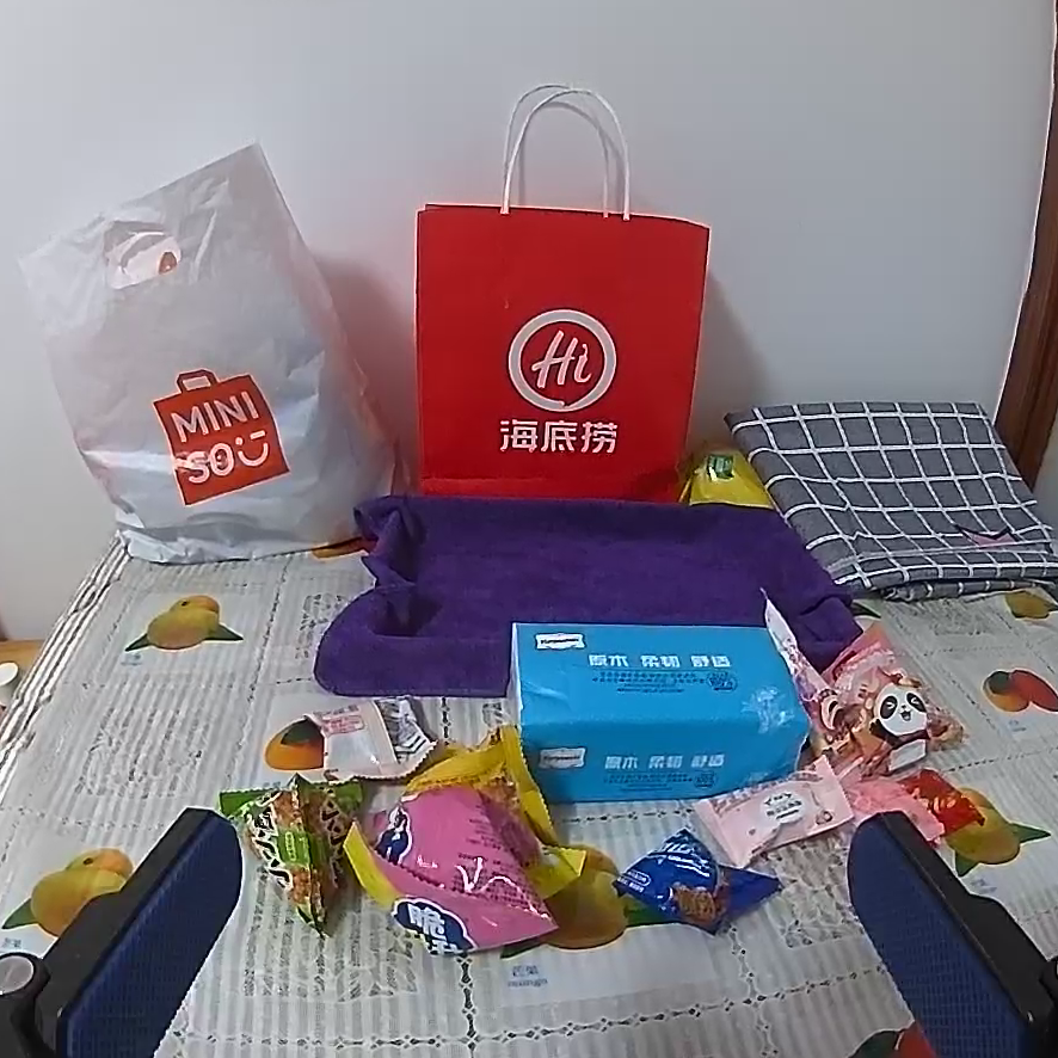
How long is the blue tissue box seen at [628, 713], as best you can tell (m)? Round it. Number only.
0.15
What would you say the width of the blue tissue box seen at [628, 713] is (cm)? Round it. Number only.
10
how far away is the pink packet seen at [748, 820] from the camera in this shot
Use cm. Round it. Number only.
35
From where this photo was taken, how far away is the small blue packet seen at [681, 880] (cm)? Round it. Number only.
32
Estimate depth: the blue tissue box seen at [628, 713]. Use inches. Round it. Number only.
14
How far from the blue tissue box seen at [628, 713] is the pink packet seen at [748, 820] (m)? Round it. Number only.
0.08
